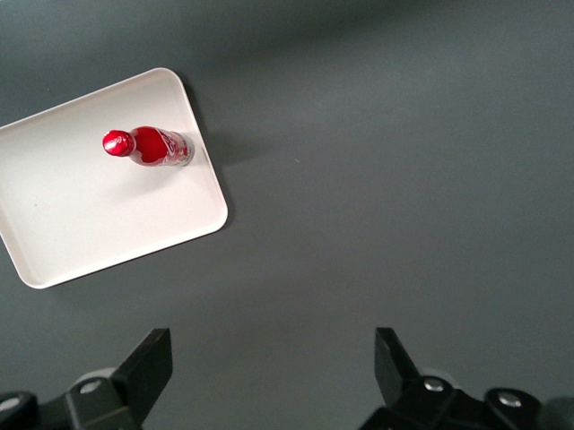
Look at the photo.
Operator: what sideways move puts the gripper in line with the coke bottle at x=148, y=148? (Unit: mm) A rough figure will do. Answer in a sentence.
Robot: The arm's lateral step to align the jaws with the coke bottle at x=148, y=148 is 160 millimetres to the left.
Operator: How far ahead, along the approach direction, is the coke bottle at x=148, y=148 from the gripper fingers? (Unit: mm) A rough figure will do. Answer in a sentence.
Robot: The axial distance from the jaws to the coke bottle at x=148, y=148 is 266 millimetres.
